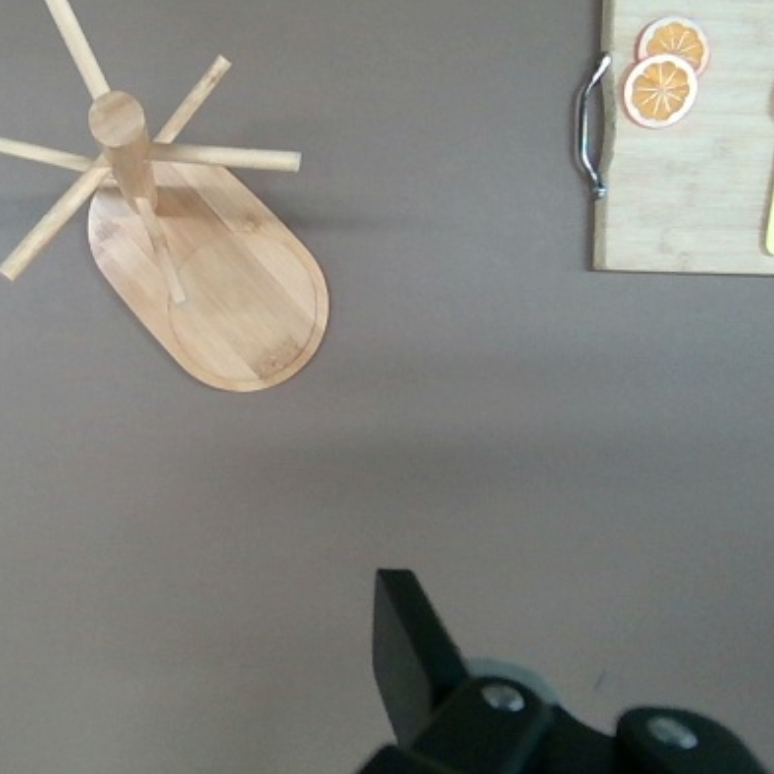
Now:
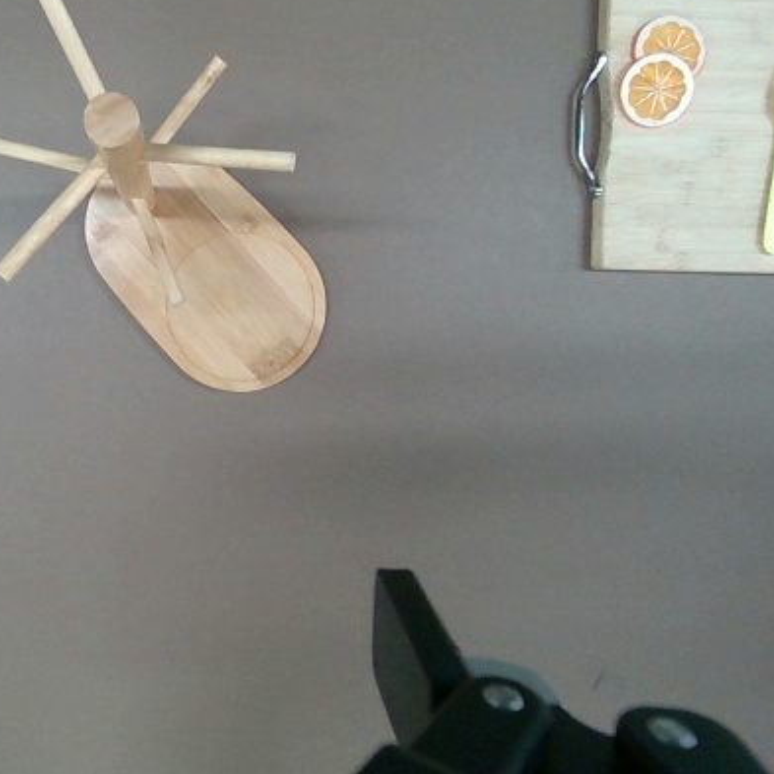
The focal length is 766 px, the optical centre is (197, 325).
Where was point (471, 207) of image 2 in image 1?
[474, 208]
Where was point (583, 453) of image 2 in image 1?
[585, 454]
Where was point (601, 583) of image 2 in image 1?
[603, 584]
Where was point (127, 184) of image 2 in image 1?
[130, 183]
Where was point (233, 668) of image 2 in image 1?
[234, 668]
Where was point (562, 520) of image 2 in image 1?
[564, 521]
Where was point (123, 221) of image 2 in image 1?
[125, 220]
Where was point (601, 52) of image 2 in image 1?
[605, 52]
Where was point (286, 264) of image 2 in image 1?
[289, 264]
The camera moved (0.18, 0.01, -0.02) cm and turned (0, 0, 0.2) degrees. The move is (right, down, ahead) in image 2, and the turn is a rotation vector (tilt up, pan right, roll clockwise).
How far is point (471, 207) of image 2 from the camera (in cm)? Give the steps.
Same point in image 1: (474, 208)
Lens distortion: small
Without the rotation = (474, 208) rotated by (0, 0, -0.2) degrees = (474, 207)
Shift in x = 474 − 471 = 3 px, too small to triangulate
Depth by eye ≈ 62.7 cm
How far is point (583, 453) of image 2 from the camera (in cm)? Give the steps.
Same point in image 1: (585, 454)
Lens distortion: small
Without the rotation = (585, 454) rotated by (0, 0, -0.2) degrees = (585, 453)
Shift in x = 585 − 583 = 2 px, too small to triangulate
Depth by eye ≈ 63.9 cm
